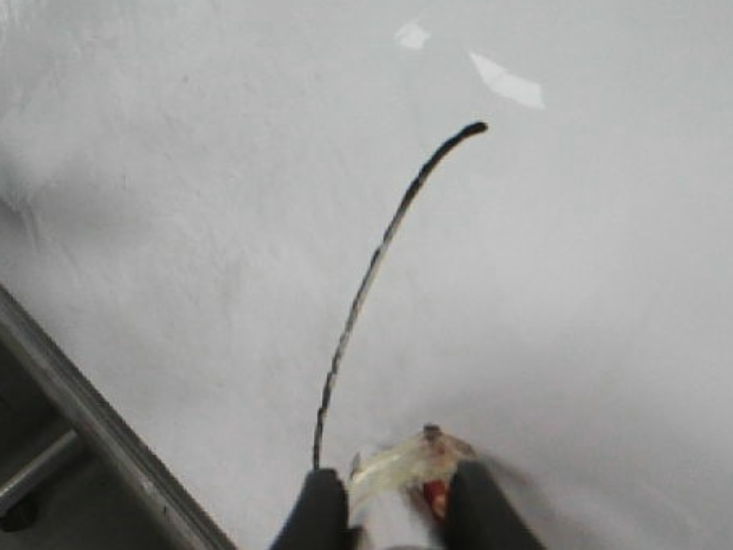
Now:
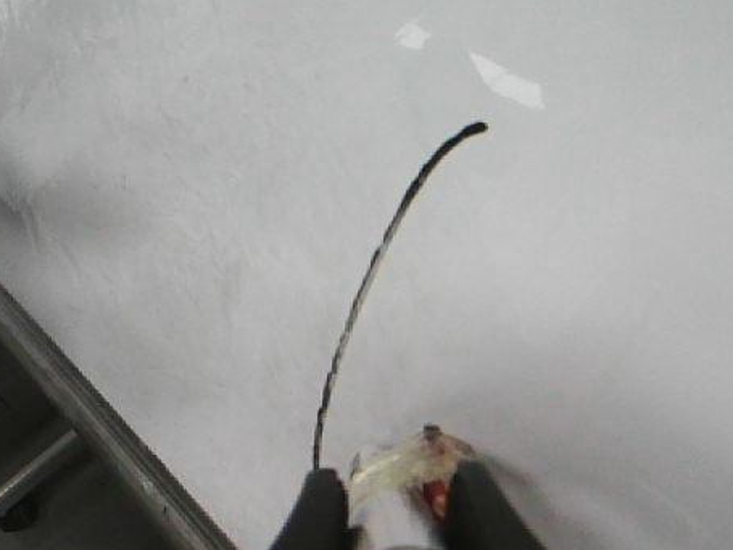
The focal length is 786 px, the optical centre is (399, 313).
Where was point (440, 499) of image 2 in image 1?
on the gripper
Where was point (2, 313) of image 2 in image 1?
moved
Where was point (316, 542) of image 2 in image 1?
on the gripper
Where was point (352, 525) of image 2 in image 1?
on the gripper
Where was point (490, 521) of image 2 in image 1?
on the gripper
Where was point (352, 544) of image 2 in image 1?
on the gripper
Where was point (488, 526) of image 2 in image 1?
on the gripper
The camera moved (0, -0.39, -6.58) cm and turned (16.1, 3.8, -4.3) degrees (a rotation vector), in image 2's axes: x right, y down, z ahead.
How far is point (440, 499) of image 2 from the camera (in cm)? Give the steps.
Same point in image 1: it moves with the camera, so can't triangulate
Estimated depth ≈ 12.0 cm
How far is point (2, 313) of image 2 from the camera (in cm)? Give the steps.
Same point in image 1: it moved, so can't triangulate
Estimated depth ≈ 33.4 cm
